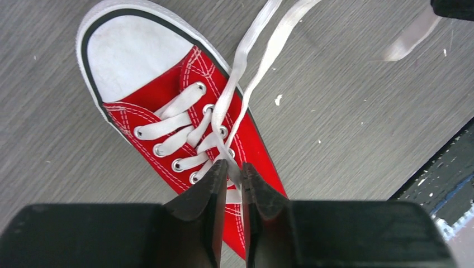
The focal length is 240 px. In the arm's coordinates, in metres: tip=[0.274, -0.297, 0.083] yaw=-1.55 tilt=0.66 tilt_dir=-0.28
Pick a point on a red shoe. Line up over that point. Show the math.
Red shoe: at (155, 69)
Spot straight below the gripper: (227, 157)
Gap right in the image ≈ -0.043 m
Gap up in the image ≈ 0.056 m
Image right, in the arm's axes = (cos(yaw), sin(yaw)) = (cos(-1.55), sin(-1.55)) = (0.021, -1.000)
Image up, in the arm's axes = (-sin(yaw), cos(yaw)) = (1.000, 0.021)
Move = gap right × image right + gap up × image up = -0.043 × (0.021, -1.000) + 0.056 × (1.000, 0.021) = (0.055, 0.044) m
New position = tip + move = (0.274, -0.297) + (0.055, 0.044) = (0.329, -0.253) m
Length of the move = √(0.055² + 0.044²) = 0.070 m
Lined up before moving (within 0.02 m)? 0.070 ≥ 0.02, so no
